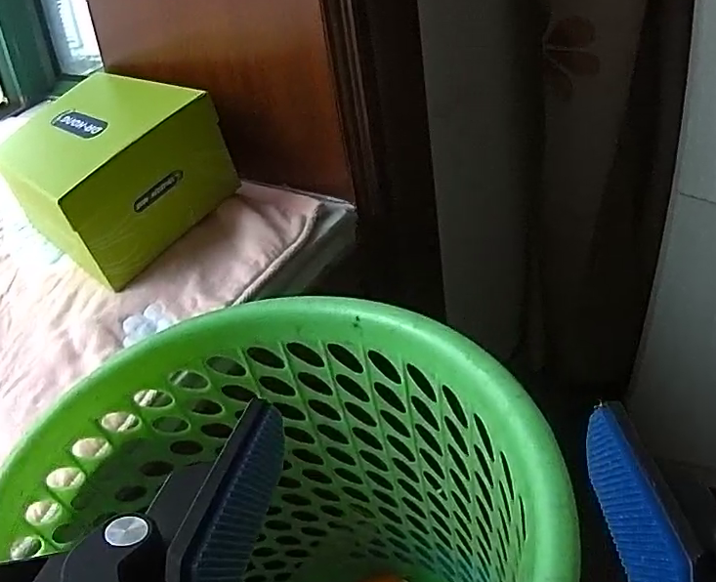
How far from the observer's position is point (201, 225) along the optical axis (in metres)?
0.456

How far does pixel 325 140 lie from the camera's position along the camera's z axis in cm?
42.4

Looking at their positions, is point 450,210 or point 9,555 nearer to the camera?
point 9,555

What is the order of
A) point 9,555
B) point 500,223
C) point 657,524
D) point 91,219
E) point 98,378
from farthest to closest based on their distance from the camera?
point 500,223 → point 91,219 → point 98,378 → point 9,555 → point 657,524

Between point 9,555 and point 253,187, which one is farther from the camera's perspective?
point 253,187

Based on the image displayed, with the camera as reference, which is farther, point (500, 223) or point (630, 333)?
point (630, 333)

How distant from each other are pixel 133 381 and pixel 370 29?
10.46 inches

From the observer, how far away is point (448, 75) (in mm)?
482

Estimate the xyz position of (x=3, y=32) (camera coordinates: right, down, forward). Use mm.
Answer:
(-588, -399, 786)

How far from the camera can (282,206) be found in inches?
17.87

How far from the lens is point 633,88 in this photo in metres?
0.569

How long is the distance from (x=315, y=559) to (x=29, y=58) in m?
0.884

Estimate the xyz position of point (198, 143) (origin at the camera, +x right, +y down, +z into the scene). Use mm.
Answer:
(-120, -108, 429)

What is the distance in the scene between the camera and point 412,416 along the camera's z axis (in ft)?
0.995

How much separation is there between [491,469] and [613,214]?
541 millimetres

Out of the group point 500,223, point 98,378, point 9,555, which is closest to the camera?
point 9,555

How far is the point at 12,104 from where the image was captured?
0.866 meters

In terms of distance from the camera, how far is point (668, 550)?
0.233 feet

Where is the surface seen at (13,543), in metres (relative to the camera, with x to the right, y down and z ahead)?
(-0.173, 0.124, 0.243)

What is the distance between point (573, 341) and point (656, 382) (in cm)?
19.1

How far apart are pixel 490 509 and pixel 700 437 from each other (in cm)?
58.9

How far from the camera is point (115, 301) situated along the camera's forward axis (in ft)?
1.336

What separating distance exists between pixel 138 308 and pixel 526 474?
295mm
